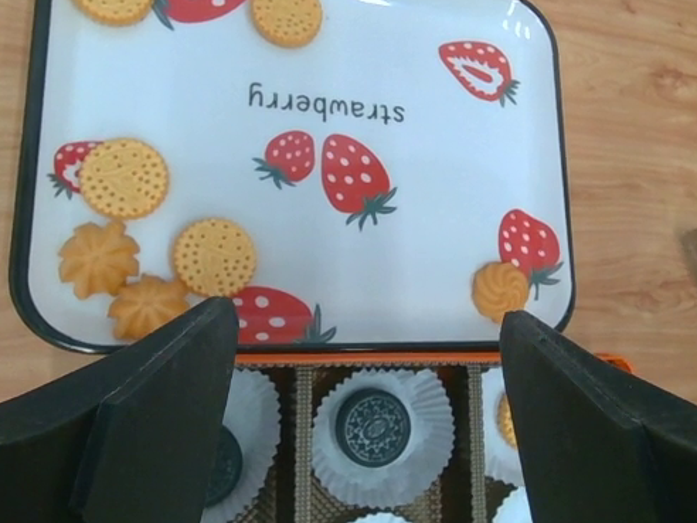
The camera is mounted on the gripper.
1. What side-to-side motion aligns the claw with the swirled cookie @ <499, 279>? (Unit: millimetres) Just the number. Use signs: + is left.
-88
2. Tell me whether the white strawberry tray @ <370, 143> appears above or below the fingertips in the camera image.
above
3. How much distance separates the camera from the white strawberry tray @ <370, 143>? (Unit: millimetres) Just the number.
414
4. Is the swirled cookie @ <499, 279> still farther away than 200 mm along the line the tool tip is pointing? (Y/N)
N
